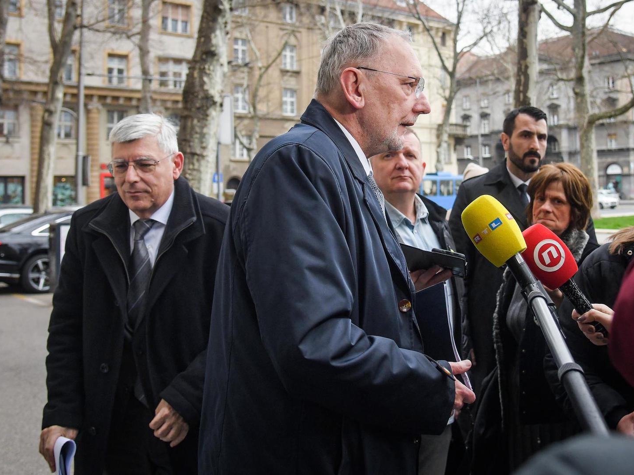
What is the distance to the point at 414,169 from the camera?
3.57 metres

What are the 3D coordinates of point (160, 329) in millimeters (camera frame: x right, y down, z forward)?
(-602, 353, 2503)

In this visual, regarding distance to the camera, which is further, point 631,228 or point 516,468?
point 516,468

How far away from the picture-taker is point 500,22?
26.3 meters

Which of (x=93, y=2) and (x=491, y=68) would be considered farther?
(x=491, y=68)

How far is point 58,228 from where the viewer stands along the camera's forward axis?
8131mm

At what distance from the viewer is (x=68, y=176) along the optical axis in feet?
120

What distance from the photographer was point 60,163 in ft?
119

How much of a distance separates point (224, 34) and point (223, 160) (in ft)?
105

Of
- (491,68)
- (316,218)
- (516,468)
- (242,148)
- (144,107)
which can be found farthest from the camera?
(491,68)

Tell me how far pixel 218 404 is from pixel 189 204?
117 cm

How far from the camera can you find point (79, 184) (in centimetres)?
1931

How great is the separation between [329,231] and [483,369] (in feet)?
8.33

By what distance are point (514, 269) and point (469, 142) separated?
7508 centimetres

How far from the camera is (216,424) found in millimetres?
1757

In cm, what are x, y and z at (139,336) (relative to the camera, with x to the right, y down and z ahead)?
(-68, 38, 250)

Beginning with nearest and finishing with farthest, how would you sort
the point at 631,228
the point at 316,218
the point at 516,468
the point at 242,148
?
1. the point at 316,218
2. the point at 631,228
3. the point at 516,468
4. the point at 242,148

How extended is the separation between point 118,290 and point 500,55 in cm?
3422

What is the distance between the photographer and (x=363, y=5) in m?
35.1

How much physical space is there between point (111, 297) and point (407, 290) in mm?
1345

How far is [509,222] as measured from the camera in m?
1.91

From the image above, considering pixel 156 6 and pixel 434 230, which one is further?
pixel 156 6

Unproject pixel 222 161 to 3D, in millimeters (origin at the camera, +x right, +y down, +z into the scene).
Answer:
(-6091, -4902, 41829)
